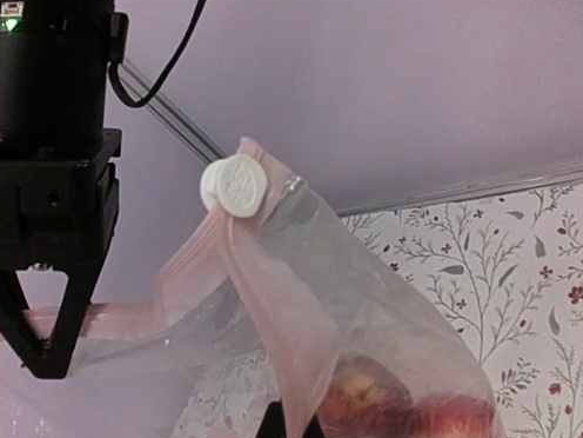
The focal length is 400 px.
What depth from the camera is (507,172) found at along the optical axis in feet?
1.649

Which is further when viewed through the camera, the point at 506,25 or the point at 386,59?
the point at 386,59

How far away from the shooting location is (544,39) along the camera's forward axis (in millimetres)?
349

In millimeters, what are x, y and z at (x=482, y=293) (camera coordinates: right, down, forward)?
(213, 84, 408)

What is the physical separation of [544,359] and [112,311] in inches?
14.45

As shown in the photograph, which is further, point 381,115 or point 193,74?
point 193,74

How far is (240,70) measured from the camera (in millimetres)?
569

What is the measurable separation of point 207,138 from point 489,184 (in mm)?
497

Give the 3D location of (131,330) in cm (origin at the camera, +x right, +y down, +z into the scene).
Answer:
(-6.2, 4.4, 14.4)

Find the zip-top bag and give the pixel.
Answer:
[386,325]

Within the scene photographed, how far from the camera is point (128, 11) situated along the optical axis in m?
0.542

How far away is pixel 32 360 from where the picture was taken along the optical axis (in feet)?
0.440

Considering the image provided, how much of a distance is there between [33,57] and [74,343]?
104 mm

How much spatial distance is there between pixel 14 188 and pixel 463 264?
46.3 centimetres

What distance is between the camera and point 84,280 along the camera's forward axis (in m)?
0.121

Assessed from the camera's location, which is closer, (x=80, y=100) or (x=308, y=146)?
(x=80, y=100)

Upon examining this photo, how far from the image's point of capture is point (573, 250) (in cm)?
35.5

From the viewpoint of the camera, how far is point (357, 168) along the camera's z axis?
2.110 feet
